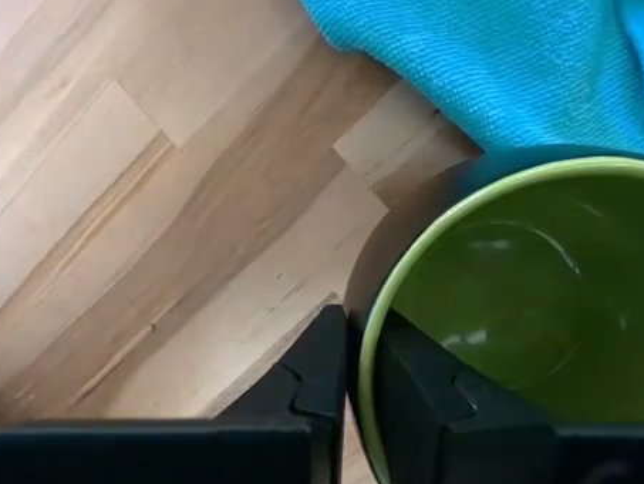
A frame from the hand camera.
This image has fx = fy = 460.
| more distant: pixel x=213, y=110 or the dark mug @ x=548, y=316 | pixel x=213, y=110 |
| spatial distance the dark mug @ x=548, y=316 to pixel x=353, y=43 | 4.5 inches |
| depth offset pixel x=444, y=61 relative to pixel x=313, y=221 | -1.2 inches |
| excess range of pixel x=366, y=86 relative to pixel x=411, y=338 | 3.9 inches |
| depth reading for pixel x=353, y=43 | 6.3 inches |
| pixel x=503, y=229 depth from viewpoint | 5.8 inches |
